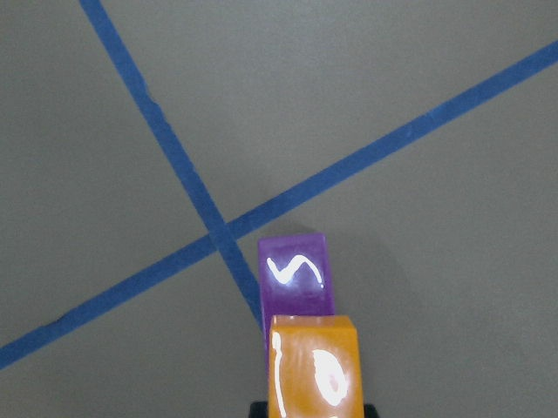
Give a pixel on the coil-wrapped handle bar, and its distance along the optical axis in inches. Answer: Not found
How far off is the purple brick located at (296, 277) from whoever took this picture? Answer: 6.9in
